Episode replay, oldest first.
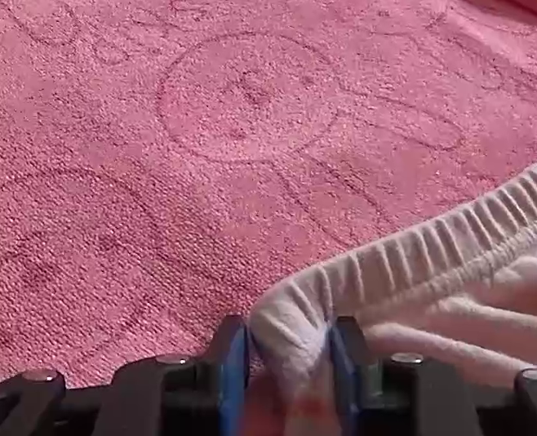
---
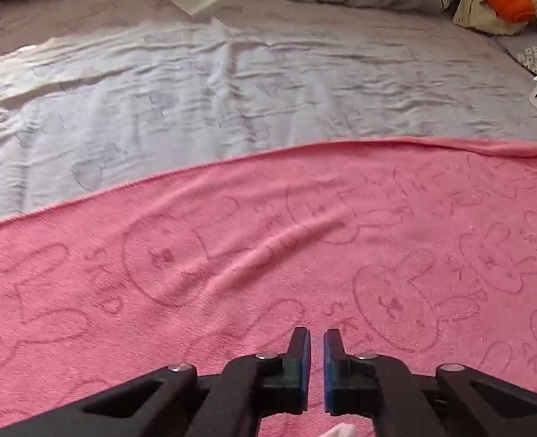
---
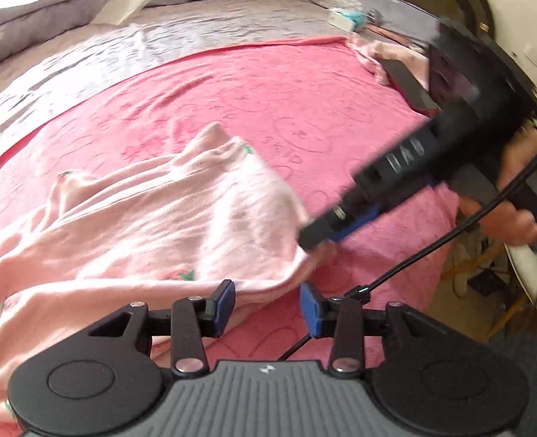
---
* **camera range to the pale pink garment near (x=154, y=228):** 184 millimeters
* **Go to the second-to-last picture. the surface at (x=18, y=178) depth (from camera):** 286 millimeters
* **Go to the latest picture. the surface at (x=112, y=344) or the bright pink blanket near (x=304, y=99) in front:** The surface at (x=112, y=344)
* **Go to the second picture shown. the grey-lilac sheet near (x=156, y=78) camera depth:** 419 millimeters
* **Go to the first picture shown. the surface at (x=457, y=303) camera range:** 161 millimeters
